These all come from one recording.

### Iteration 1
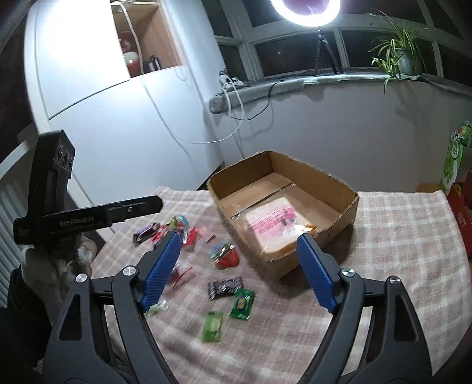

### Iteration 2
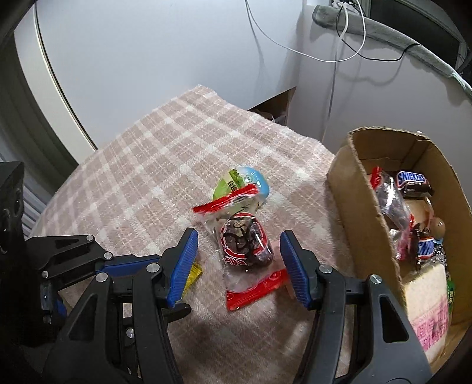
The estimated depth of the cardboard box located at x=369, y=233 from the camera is 0.094 meters.
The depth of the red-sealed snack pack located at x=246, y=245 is 0.113 meters.
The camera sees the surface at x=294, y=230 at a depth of 0.145 meters.
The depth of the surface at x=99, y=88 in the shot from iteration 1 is 0.365 meters.
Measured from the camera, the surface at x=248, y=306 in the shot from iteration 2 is 0.114 meters away.
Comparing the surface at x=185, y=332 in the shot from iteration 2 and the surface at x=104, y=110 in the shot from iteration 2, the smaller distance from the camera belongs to the surface at x=185, y=332 in the shot from iteration 2.
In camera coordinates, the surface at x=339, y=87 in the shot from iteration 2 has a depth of 0.438 meters.
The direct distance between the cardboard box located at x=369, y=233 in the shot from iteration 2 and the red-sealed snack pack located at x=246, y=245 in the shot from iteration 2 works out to 0.084 meters.
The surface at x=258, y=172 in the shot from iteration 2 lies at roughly 0.156 meters from the camera.
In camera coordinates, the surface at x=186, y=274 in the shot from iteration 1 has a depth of 0.273 meters.
